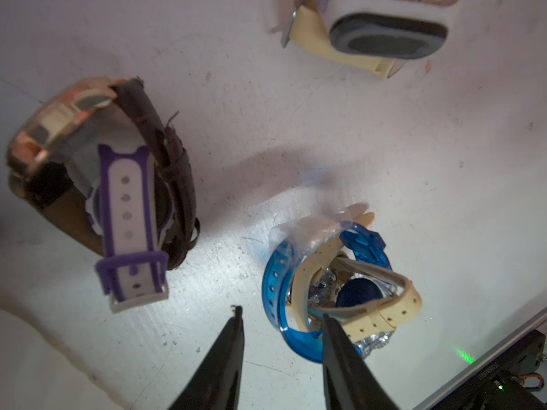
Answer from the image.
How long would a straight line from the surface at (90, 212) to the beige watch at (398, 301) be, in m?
Approximately 0.132m
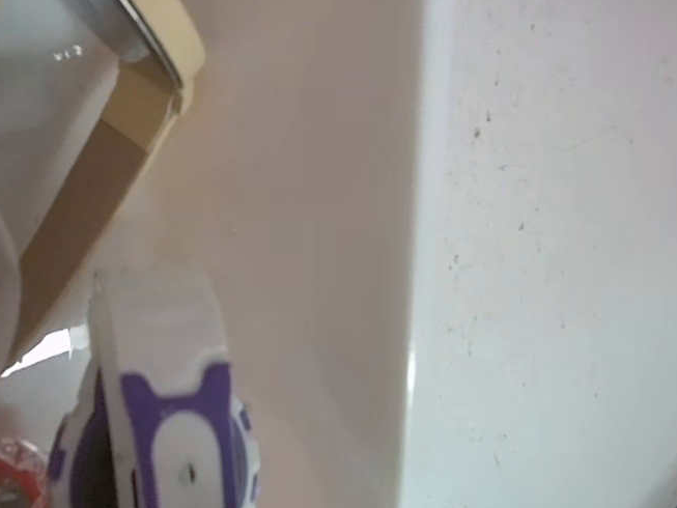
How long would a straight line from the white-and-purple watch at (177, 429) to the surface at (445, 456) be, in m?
Approximately 0.183m
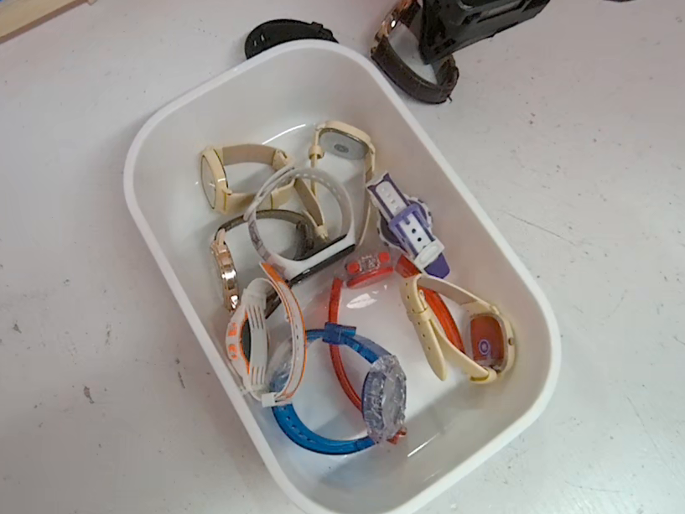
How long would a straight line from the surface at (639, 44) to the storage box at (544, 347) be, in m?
Approximately 0.262m
